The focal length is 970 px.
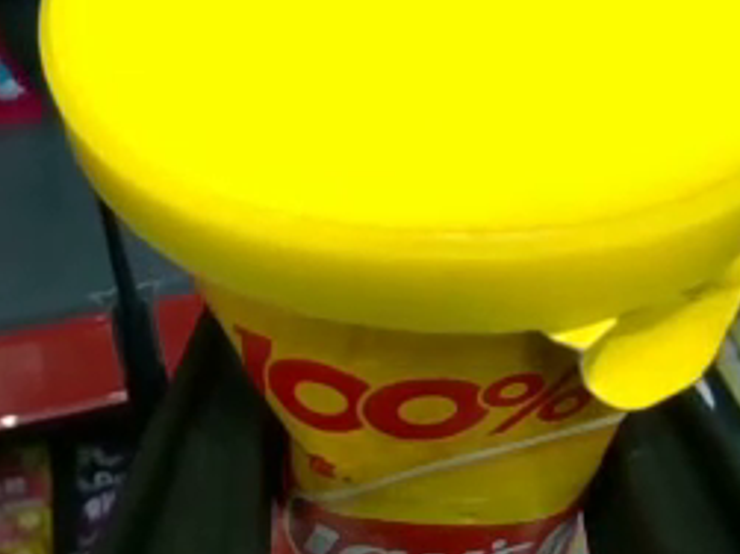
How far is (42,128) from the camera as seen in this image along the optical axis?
503 millimetres

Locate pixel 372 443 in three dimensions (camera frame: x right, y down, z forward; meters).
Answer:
(0.000, 0.015, 0.084)

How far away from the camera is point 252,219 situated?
62mm

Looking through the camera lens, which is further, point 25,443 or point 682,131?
point 25,443

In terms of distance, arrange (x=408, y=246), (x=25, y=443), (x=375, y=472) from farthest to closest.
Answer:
(x=25, y=443), (x=375, y=472), (x=408, y=246)

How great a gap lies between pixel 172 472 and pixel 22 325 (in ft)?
1.090

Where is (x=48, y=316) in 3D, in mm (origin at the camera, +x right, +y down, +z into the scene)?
(-134, 17, 396)

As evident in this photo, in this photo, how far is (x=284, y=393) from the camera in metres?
0.085

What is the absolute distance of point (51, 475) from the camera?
809 millimetres

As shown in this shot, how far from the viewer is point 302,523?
0.337ft

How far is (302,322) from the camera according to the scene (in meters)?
0.074

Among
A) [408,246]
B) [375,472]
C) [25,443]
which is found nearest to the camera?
[408,246]

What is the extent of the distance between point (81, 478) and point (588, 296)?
0.805 meters

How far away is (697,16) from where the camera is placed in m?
0.071

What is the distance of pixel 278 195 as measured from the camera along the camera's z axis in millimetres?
62

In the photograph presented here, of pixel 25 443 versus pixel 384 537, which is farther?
pixel 25 443

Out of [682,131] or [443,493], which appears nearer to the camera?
[682,131]

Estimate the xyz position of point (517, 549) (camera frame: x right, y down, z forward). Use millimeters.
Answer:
(16, 29, 99)

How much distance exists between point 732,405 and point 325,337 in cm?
91.8

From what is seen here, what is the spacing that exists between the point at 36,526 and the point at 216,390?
734 millimetres

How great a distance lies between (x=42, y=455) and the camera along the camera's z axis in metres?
0.818

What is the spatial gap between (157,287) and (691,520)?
348 millimetres
